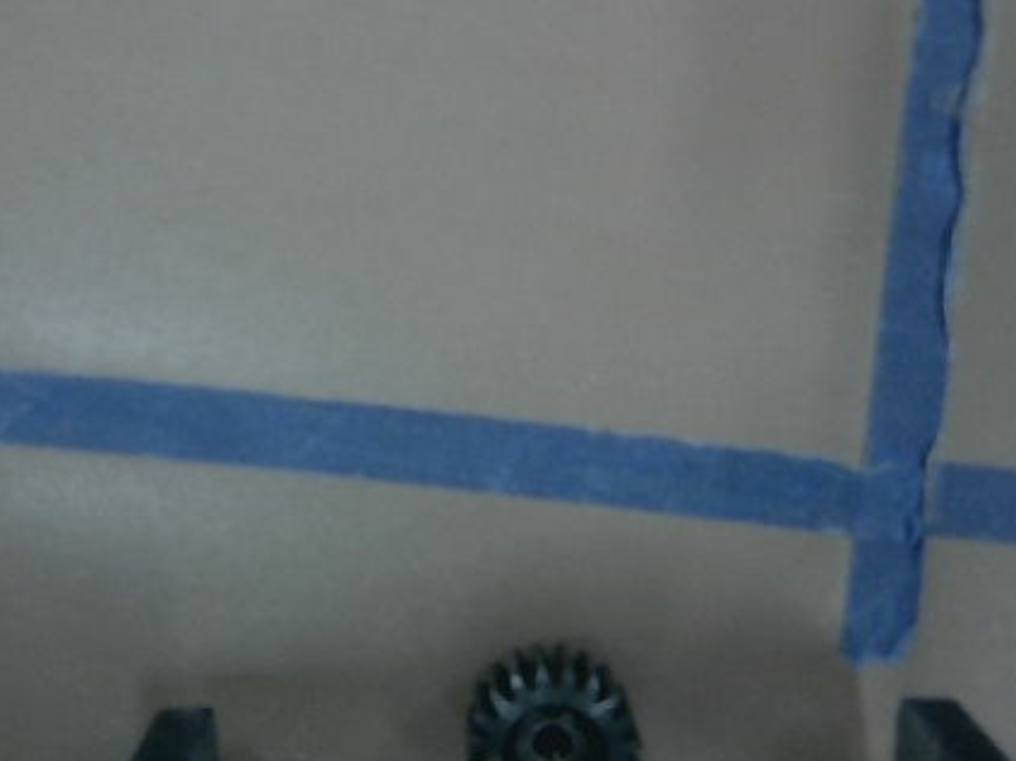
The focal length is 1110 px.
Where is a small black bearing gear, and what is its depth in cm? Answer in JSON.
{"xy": [548, 721], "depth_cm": 14.4}
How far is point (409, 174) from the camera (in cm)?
14.7
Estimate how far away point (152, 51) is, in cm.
14.6
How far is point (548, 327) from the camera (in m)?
0.148
